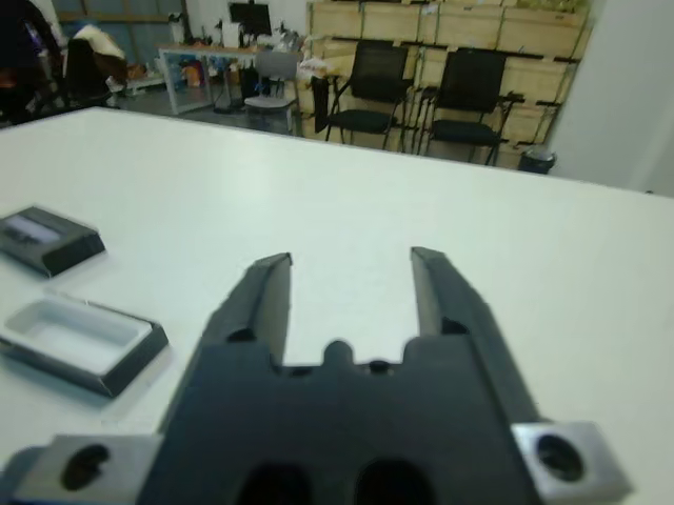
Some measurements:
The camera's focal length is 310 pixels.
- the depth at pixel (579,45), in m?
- about 2.113 meters
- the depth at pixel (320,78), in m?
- about 2.338 meters
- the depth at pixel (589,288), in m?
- about 0.306 meters
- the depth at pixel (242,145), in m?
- about 0.599 meters
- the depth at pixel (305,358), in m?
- about 0.223 meters
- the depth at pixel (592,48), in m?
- about 2.041 meters
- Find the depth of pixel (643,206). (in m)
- about 0.476 meters
